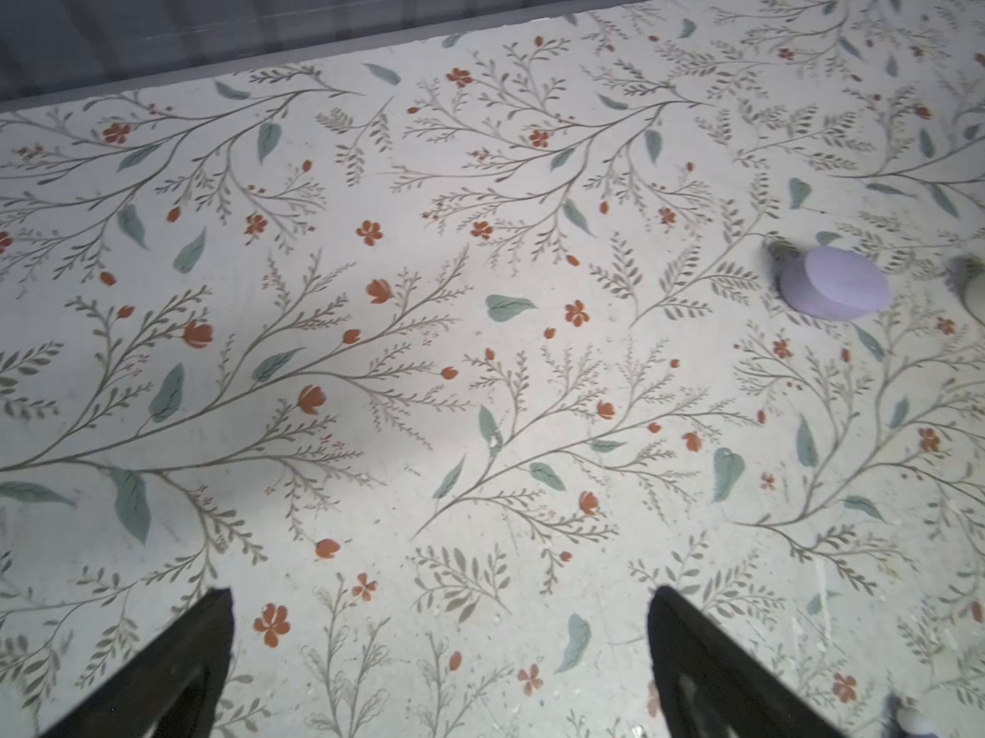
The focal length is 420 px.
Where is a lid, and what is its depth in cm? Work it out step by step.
Location: (847, 278)
Endpoints: (804, 263), (890, 292)
Size in the image = sqrt((890 - 804)^2 + (292 - 263)^2) = 91 px
Actual size ≈ 5.9 cm
Depth = focal length * actual size / size in the image = 420 * 5.9 / 91 = 27.2 cm
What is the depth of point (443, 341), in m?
0.260
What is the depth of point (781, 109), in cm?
35.0
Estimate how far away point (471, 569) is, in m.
0.224
